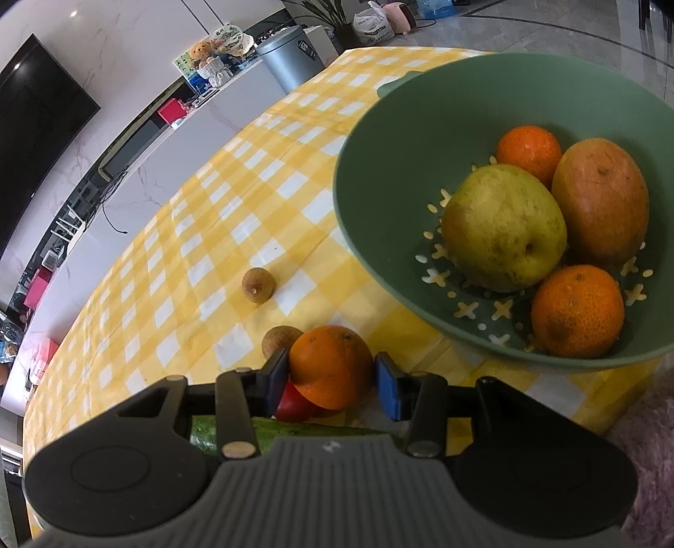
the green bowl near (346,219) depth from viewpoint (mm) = 124
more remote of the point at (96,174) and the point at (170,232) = point at (96,174)
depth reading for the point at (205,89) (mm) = 1432
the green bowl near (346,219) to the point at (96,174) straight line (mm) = 1964
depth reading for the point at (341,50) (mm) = 1531
